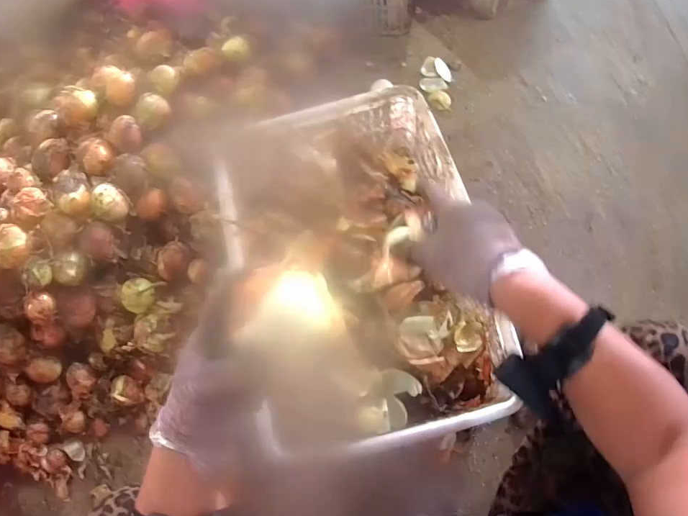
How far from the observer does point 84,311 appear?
0.766m

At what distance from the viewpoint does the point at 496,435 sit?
0.743m

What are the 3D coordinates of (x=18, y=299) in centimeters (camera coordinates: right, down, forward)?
(-63.7, 9.0, 70.0)

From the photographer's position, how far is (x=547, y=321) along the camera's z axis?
1.061 ft

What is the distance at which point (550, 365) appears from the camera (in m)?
0.324

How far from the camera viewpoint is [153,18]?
1.035 meters

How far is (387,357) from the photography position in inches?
24.87

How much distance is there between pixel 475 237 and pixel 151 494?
34.8 cm

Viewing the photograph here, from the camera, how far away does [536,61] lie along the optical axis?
102.2cm

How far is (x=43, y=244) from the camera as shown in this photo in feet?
2.281

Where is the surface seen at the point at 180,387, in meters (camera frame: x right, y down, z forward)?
(-0.118, 0.097, 0.302)

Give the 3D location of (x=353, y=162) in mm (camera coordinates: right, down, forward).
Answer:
(18, -155, 715)

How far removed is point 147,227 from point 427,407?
2.098 feet

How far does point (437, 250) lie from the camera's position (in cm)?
39.5
